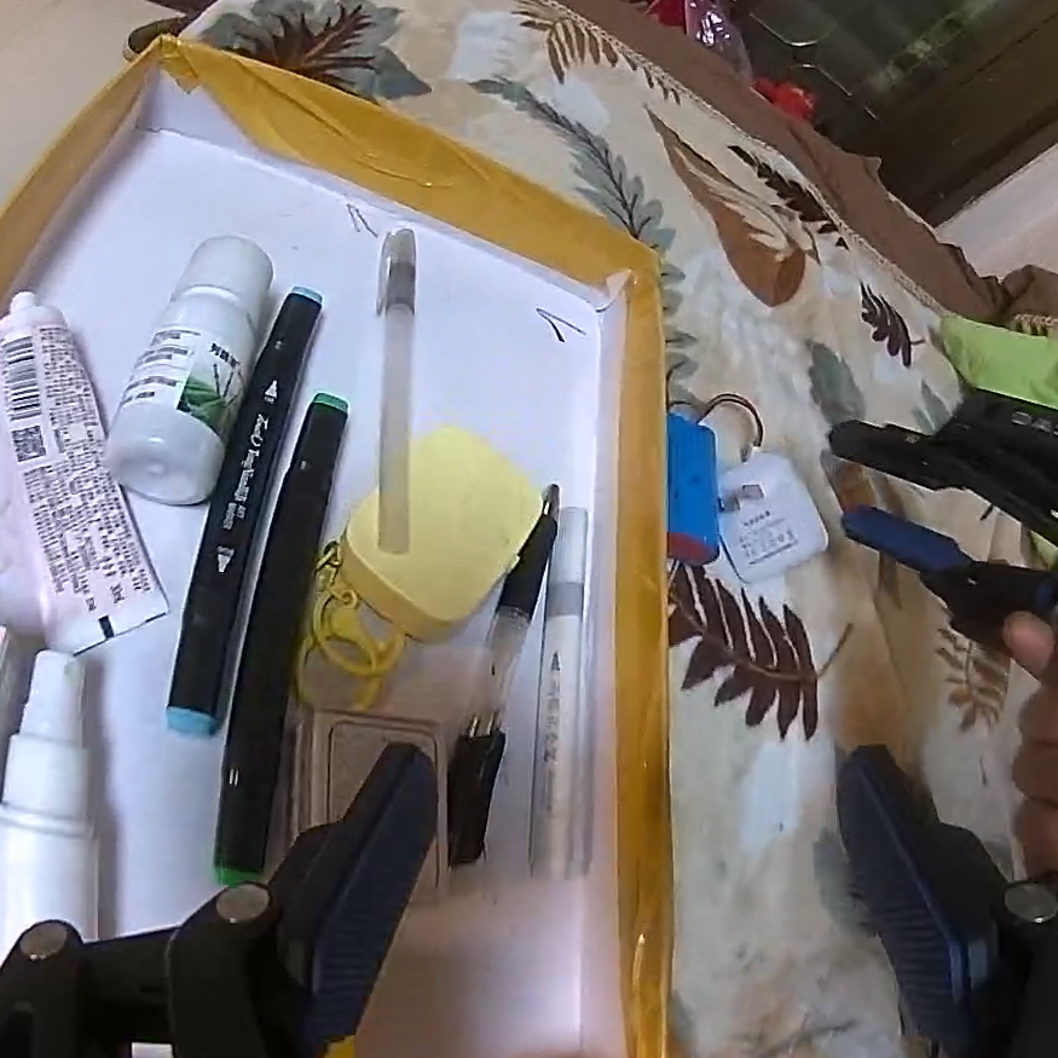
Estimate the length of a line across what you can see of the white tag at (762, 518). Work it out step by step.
True size ≈ 4.9 cm
Edges: (737, 467), (788, 569)
Size in the image = √((788 - 737)² + (569 - 467)²) = 114 px
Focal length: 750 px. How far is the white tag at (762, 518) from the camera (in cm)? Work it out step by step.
Distance = focal length · true size / size in the image = 750 · 4.9 / 114 = 32.2 cm
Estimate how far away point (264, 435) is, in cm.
19.2
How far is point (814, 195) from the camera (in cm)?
55.1
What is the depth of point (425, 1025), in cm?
17.0
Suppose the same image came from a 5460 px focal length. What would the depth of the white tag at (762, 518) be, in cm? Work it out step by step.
Distance = focal length · true size / size in the image = 5460 · 4.9 / 114 = 234.7 cm
